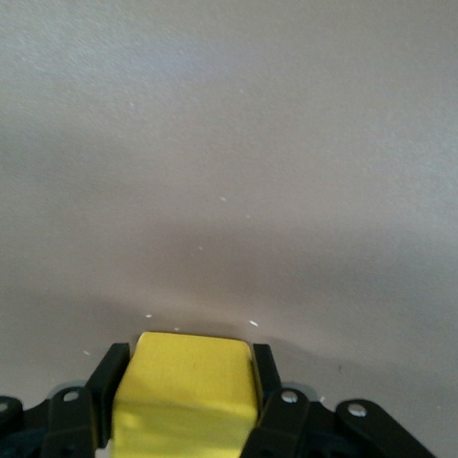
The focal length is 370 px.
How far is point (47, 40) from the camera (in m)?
0.144
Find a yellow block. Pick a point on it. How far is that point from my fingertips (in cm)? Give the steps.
Where the fingertips would meet: at (192, 364), depth ≈ 16.4 cm
Yellow block: at (186, 400), depth ≈ 12.0 cm
Forward = object depth − fingertip depth = 12.0 − 16.4 = -4.4 cm
Right of the fingertips ≈ 0.1 cm
Down from the fingertips ≈ -0.4 cm
Straight-line distance = √(forward² + right² + down²) = √((-4.4)² + 0.1² + (-0.4)²) = 4.4 cm
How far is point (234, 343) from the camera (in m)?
0.160
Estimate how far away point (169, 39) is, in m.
0.143
